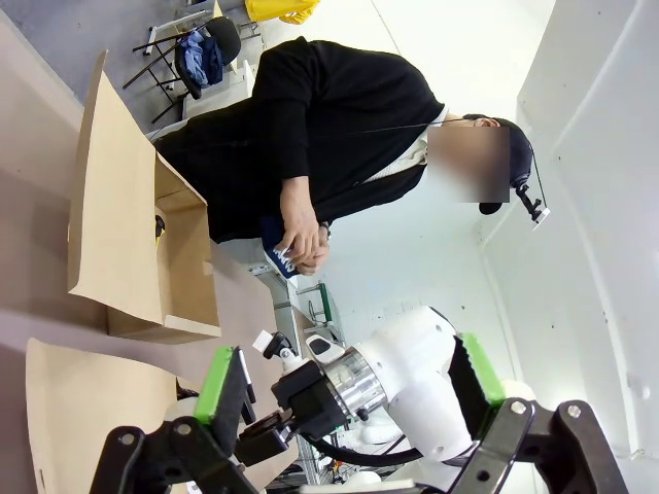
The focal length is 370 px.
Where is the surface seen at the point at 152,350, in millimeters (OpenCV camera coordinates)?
(-257, 143, 491)

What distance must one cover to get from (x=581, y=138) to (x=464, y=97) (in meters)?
1.131

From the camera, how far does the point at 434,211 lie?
3.539 metres

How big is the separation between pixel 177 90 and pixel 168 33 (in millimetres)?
461

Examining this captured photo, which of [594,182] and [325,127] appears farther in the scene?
[594,182]

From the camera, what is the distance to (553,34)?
1761 millimetres

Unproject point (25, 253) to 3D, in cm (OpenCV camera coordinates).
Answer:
(-30.4, 0.1, 28.5)

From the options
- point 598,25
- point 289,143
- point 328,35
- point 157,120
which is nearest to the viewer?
point 289,143

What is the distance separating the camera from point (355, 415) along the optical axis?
0.424m

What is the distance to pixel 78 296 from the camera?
36.0 centimetres

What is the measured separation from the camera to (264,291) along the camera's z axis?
1.211 m

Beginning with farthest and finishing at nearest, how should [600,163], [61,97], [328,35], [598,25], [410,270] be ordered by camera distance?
[410,270] > [328,35] > [600,163] > [598,25] > [61,97]

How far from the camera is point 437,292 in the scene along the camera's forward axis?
3.473m

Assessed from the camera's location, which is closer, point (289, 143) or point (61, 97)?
point (61, 97)

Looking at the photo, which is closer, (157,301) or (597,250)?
(157,301)

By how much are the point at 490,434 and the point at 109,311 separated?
1.456ft

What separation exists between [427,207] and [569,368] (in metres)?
1.973

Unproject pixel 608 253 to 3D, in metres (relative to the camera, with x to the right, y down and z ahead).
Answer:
(1.612, 0.007, 1.740)

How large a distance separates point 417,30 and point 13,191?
2.759 meters

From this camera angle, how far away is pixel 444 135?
77.1 cm

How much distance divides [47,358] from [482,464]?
30.9 centimetres

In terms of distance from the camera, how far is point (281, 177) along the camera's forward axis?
66.9 cm

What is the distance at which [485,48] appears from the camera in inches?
92.81
